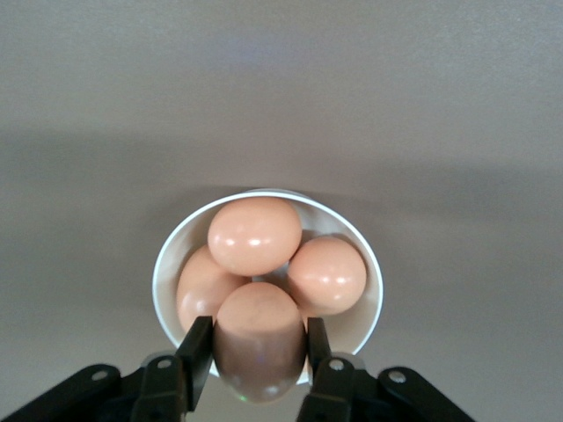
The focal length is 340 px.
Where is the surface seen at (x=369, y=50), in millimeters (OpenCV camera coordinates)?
(45, -85, 177)

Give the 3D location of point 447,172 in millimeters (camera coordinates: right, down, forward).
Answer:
(96, -23, 198)

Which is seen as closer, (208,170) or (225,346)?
(225,346)

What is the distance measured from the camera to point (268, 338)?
0.145 metres

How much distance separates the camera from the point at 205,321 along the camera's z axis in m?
0.151

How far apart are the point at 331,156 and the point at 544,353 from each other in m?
0.215

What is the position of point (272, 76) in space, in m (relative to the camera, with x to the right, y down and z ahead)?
(-0.006, -0.072, 0.181)

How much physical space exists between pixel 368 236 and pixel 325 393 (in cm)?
12.7

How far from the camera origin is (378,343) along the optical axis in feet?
0.790

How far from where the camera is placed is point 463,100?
185 mm

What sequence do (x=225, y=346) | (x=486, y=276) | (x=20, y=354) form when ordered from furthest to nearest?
(x=20, y=354) > (x=486, y=276) > (x=225, y=346)

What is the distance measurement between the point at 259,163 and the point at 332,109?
51 mm

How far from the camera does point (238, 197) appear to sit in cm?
17.9

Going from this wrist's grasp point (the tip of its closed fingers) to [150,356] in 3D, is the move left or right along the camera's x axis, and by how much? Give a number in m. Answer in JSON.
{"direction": "left", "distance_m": 0.037}

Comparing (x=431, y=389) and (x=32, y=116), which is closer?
(x=431, y=389)

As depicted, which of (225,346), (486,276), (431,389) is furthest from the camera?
(486,276)

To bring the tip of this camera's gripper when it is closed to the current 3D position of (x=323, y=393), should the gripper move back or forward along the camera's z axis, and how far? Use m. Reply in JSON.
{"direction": "back", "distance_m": 0.066}

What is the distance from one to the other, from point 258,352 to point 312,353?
2.8cm

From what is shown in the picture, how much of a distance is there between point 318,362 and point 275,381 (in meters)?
0.032

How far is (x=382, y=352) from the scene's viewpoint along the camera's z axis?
24.3 cm

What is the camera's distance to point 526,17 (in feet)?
0.560

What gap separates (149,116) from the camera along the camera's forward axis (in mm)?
189

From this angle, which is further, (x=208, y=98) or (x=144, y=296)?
(x=144, y=296)

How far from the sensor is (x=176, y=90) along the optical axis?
0.184 m

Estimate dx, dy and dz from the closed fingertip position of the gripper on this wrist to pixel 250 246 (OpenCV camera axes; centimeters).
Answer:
(-0.6, -4.3, 0.5)

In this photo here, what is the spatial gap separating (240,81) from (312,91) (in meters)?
0.039

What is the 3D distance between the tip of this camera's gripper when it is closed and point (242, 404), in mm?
135
